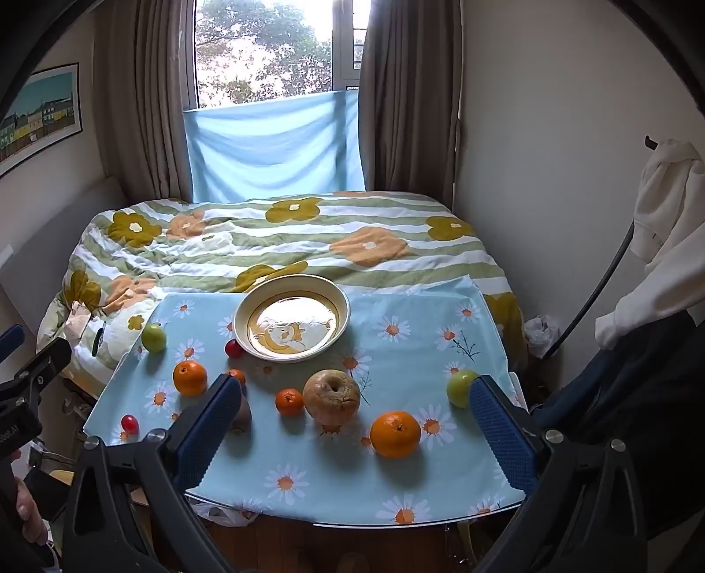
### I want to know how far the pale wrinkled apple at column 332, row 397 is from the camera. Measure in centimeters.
About 30.0 cm

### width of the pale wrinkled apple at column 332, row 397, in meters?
About 0.068 m

